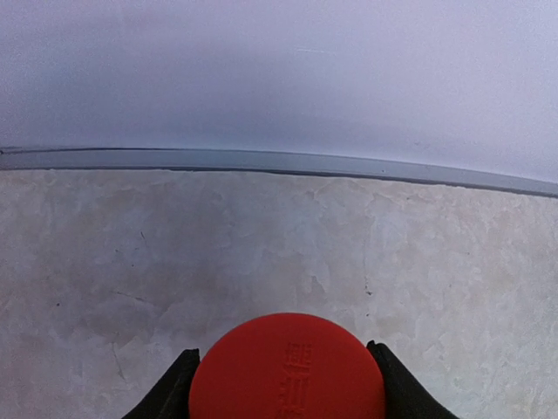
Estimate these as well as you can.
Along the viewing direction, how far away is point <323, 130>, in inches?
10 in.
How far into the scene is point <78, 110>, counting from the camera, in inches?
Around 8 in.
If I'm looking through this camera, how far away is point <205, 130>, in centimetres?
Looks like 24 cm.
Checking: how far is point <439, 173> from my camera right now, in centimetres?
That's 28 cm.
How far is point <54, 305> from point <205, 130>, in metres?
0.18 m
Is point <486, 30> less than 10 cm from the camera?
No.
